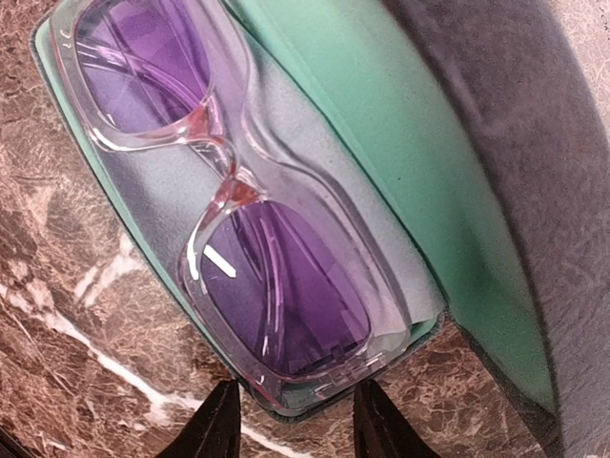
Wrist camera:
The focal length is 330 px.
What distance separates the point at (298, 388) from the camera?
86 mm.
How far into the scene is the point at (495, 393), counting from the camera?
126 mm.
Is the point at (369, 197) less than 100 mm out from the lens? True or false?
True.
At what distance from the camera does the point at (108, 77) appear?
73 mm.
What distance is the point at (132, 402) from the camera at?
106 mm.
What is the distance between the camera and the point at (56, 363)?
101 mm.
